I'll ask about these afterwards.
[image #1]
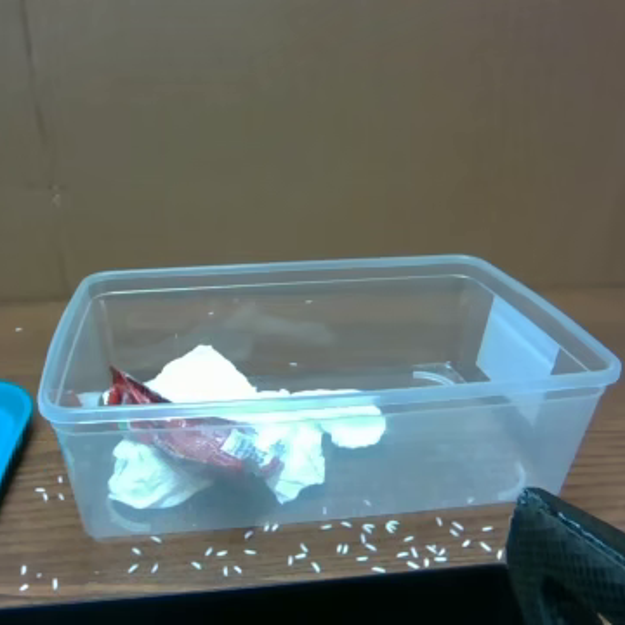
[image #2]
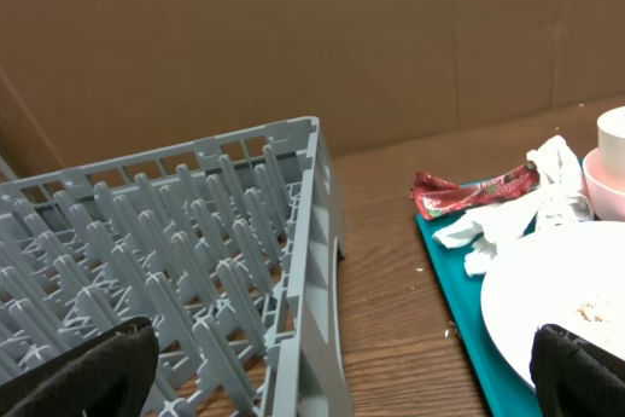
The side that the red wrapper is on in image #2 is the right.
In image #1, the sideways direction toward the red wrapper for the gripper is left.
